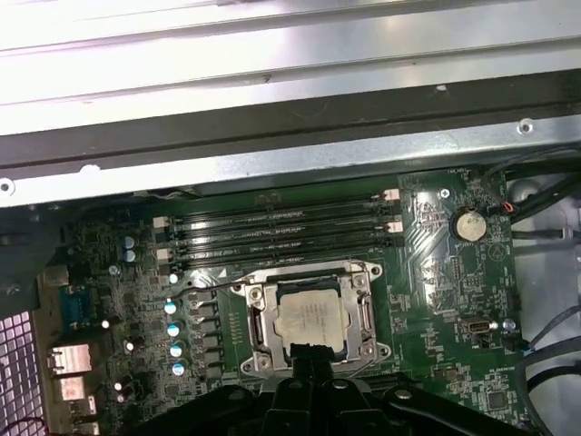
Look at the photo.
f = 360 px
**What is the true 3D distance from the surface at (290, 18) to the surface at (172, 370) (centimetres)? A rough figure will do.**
27 cm

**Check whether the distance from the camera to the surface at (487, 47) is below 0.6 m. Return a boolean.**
true

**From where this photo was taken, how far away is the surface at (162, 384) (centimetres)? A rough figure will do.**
25 cm

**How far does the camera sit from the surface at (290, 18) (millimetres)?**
268 mm

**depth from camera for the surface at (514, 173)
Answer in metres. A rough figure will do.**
0.26 m

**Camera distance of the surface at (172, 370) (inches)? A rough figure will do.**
9 in

